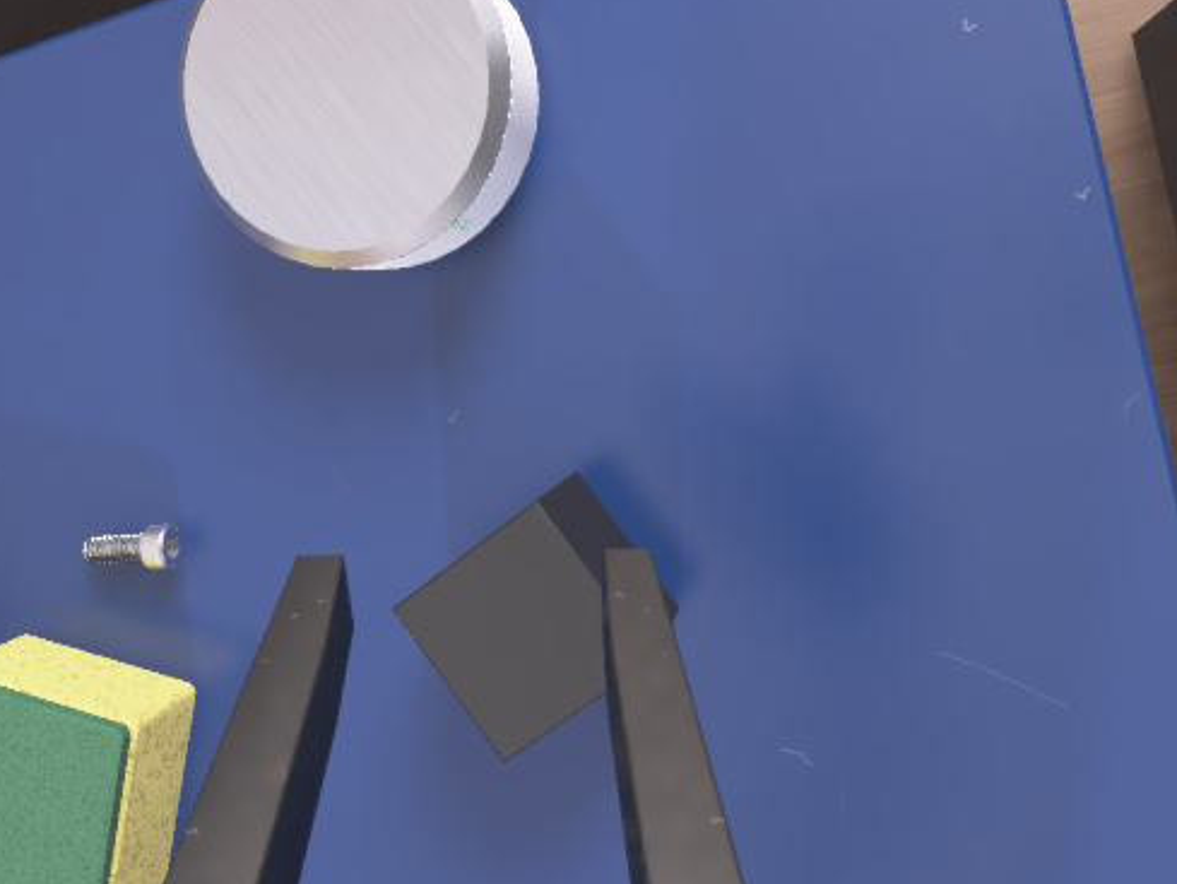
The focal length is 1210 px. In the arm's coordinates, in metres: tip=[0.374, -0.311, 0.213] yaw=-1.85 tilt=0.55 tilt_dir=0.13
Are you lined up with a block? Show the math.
Block: pixel (523, 617)
Where the gripper would land: (655, 435)
Gap right in the image ~ -0.024 m
Gap up in the image ~ -0.037 m
Image right, in the arm's axes = (cos(yaw), sin(yaw)) = (cos(-1.85), sin(-1.85)) = (-0.276, -0.961)
Image up, in the arm's axes = (-sin(yaw), cos(yaw)) = (0.961, -0.276)
Move = gap right * image right + gap up * image up = -0.024 * (-0.276, -0.961) + (-0.037) * (0.961, -0.276) = (-0.029, 0.033) m
Target = tip + move = (0.374, -0.311) + (-0.029, 0.033) = (0.345, -0.278) m
Distance to move = sqrt((-0.029)**2 + 0.033**2) = 0.044 m
Lined up (within 0.02 m)? 0.044 >= 0.02, so no
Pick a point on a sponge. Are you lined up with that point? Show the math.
Sponge: pixel (39, 817)
Where the gripper would land: (655, 435)
Gap right in the image ~ -0.159 m
Gap up in the image ~ -0.099 m
Image right, in the arm's axes = (cos(yaw), sin(yaw)) = (cos(-1.85), sin(-1.85)) = (-0.276, -0.961)
Image up, in the arm's axes = (-sin(yaw), cos(yaw)) = (0.961, -0.276)
Move = gap right * image right + gap up * image up = -0.159 * (-0.276, -0.961) + (-0.099) * (0.961, -0.276) = (-0.051, 0.180) m
Target = tip + move = (0.374, -0.311) + (-0.051, 0.180) = (0.323, -0.131) m
Distance to move = sqrt((-0.051)**2 + 0.180**2) = 0.187 m
Lined up (within 0.02 m)? 0.187 >= 0.02, so no
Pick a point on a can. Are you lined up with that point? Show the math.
Can: pixel (357, 90)
Where the gripper would land: (655, 435)
Gap right in the image ~ -0.064 m
Gap up in the image ~ 0.085 m
Image right, in the arm's axes = (cos(yaw), sin(yaw)) = (cos(-1.85), sin(-1.85)) = (-0.276, -0.961)
Image up, in the arm's axes = (-sin(yaw), cos(yaw)) = (0.961, -0.276)
Move = gap right * image right + gap up * image up = -0.064 * (-0.276, -0.961) + 0.085 * (0.961, -0.276) = (0.099, 0.038) m
Target = tip + move = (0.374, -0.311) + (0.099, 0.038) = (0.473, -0.273) m
Distance to move = sqrt(0.099**2 + 0.038**2) = 0.106 m
Lined up (within 0.02 m)? 0.106 >= 0.02, so no
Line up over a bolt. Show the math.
Bolt: pixel (138, 547)
Where the gripper would land: (655, 435)
Gap right in the image ~ -0.145 m
Gap up in the image ~ -0.032 m
Image right, in the arm's axes = (cos(yaw), sin(yaw)) = (cos(-1.85), sin(-1.85)) = (-0.276, -0.961)
Image up, in the arm's axes = (-sin(yaw), cos(yaw)) = (0.961, -0.276)
Move = gap right * image right + gap up * image up = -0.145 * (-0.276, -0.961) + (-0.032) * (0.961, -0.276) = (0.009, 0.148) m
Target = tip + move = (0.374, -0.311) + (0.009, 0.148) = (0.383, -0.163) m
Distance to move = sqrt(0.009**2 + 0.148**2) = 0.148 m
Lined up already (within 0.02 m)? 0.148 >= 0.02, so no
